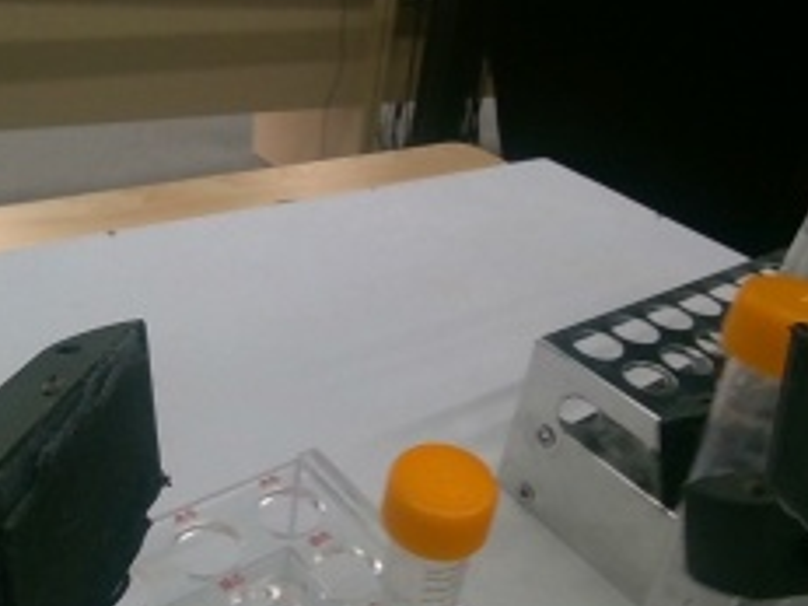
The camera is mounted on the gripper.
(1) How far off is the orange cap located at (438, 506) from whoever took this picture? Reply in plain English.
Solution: The estimated depth of the orange cap located at (438, 506) from the camera is 13.6 cm.
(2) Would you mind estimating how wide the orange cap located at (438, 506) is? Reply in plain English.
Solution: Side to side, the width of the orange cap located at (438, 506) is about 2.0 cm.
